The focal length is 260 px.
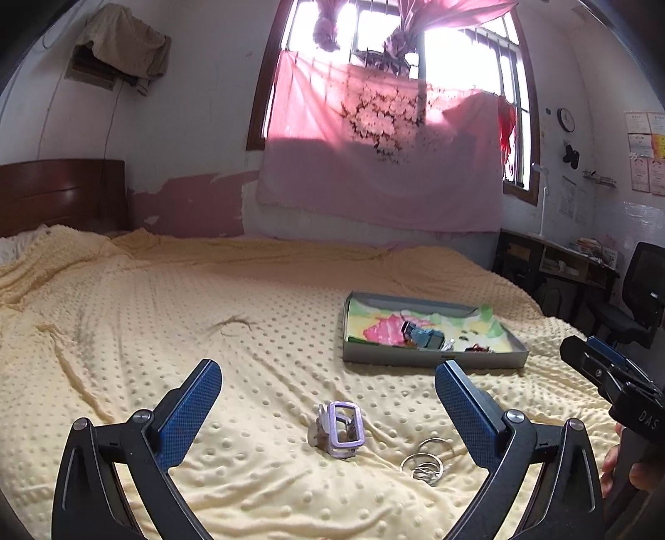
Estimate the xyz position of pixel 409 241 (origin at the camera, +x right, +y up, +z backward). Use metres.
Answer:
(0.423, 0.253, -1.287)

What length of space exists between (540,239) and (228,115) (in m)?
1.73

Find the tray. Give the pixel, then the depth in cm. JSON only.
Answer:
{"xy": [432, 358], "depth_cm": 36.1}

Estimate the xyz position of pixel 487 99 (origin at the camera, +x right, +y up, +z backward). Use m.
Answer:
(0.965, 1.159, -0.996)

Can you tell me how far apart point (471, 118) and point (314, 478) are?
165.4 centimetres

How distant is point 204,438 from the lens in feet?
0.61

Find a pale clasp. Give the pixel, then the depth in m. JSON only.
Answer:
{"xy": [340, 429], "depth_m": 0.243}

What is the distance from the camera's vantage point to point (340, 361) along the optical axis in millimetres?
374

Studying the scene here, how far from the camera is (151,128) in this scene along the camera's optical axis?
1059 mm

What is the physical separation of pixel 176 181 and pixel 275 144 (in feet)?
2.08

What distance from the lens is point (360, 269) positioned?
1070 millimetres

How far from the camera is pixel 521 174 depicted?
3.906 ft

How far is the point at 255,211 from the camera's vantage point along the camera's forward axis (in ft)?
4.17

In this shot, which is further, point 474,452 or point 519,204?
point 519,204

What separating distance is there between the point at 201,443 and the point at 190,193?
1425 mm

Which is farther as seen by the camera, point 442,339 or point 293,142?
point 293,142

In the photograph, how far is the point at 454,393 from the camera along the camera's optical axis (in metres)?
0.09

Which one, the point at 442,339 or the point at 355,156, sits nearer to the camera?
the point at 442,339

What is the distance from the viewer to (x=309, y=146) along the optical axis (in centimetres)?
114.7
